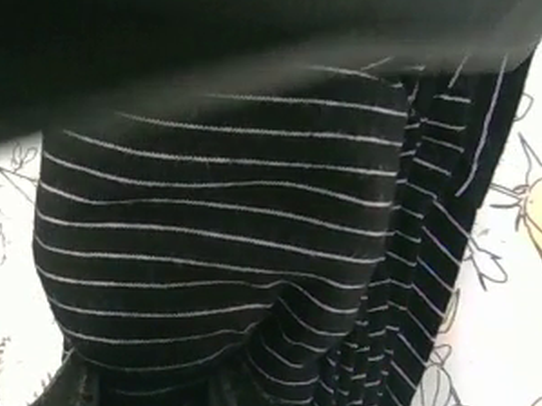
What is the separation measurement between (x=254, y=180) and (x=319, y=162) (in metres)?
0.010

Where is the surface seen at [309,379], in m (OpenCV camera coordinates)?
(0.007, 0.032, 0.128)

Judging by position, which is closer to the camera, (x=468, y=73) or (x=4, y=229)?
(x=468, y=73)

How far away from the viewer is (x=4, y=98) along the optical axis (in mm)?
45

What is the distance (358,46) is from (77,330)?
7.1 cm

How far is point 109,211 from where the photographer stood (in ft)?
0.353

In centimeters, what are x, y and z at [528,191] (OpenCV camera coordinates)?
(4.7, -0.2, 14.0)

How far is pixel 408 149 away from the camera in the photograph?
0.424 ft

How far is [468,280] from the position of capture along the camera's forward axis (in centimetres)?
14.5

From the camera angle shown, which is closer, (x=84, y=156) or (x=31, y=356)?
(x=84, y=156)

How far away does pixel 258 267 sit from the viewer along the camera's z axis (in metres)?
0.112

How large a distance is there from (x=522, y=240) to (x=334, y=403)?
1.85 inches

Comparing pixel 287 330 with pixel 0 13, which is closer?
pixel 0 13

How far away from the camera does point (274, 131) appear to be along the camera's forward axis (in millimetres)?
107

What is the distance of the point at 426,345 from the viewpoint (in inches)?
5.58

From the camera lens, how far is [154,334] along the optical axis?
0.369ft

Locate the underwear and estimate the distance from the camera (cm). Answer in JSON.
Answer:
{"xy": [202, 260], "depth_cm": 11.0}
